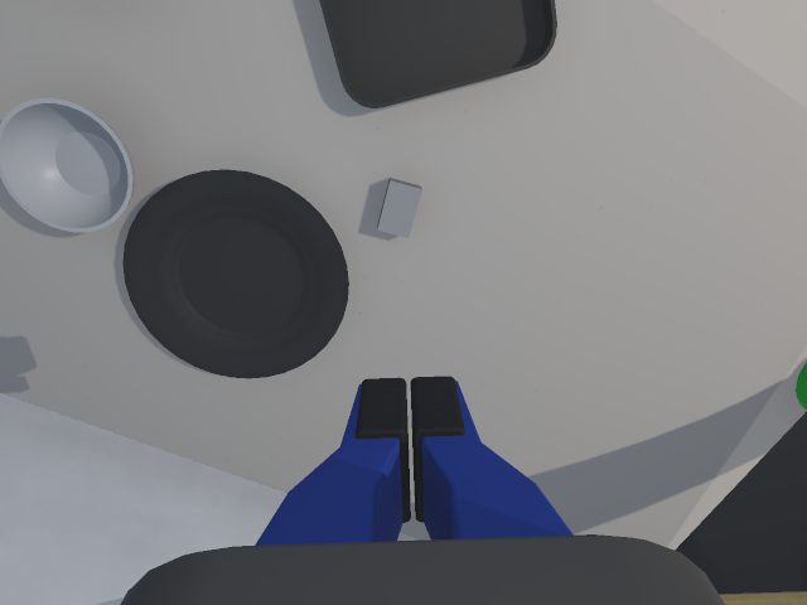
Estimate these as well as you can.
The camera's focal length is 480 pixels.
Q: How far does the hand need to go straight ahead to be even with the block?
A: 0.263 m
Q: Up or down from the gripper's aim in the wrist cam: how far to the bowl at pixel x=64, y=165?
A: Up 0.021 m
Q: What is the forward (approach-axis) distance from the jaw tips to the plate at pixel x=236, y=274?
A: 0.270 m
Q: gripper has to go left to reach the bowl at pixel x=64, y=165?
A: Yes
